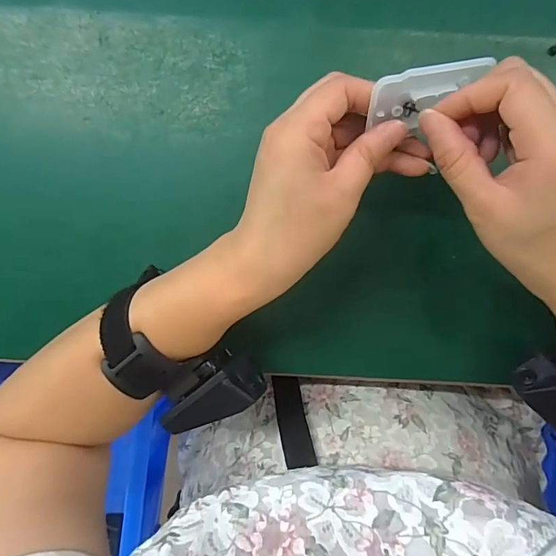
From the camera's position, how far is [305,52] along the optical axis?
288mm

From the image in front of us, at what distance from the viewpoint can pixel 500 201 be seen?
0.197 m

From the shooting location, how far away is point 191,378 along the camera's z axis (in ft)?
0.864

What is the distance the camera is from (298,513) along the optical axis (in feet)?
0.749

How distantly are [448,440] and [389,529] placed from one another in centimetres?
13.1

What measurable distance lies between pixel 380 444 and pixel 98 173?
0.287 m

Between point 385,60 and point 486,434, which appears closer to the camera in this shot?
point 385,60

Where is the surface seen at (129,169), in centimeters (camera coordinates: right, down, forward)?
(-10.4, -7.8, 30.0)

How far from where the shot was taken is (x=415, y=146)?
0.762 feet

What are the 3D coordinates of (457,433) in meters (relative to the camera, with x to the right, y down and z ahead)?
(0.146, 0.122, 0.348)

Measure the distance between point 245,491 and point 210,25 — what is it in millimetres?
293

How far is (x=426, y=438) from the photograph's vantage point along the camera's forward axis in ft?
1.102

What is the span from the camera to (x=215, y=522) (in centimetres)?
22.3

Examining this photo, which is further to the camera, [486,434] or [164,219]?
[486,434]

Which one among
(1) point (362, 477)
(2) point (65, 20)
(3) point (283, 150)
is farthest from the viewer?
(2) point (65, 20)

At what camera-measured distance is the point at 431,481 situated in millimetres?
251

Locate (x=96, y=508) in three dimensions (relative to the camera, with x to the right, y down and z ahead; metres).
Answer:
(-0.109, 0.138, 0.284)

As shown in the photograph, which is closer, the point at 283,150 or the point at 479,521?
the point at 283,150

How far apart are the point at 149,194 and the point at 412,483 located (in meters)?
0.247

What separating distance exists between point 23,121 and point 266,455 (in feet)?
1.011

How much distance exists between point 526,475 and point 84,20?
19.87 inches

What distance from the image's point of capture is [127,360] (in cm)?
24.1

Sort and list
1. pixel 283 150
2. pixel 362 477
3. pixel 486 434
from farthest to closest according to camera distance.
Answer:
pixel 486 434, pixel 362 477, pixel 283 150
